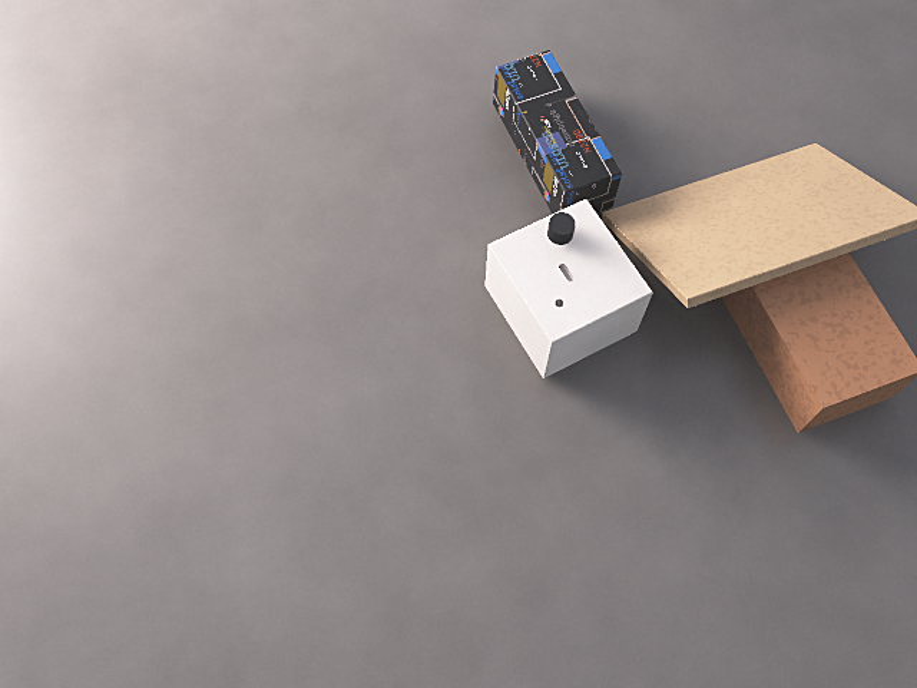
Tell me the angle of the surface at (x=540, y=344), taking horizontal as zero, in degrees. Around 90 deg.
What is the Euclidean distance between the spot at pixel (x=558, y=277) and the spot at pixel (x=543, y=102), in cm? Around 13 cm.
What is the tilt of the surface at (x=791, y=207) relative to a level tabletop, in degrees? Around 28 deg.
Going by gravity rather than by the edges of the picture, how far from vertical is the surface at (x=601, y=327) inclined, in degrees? Around 0 deg.
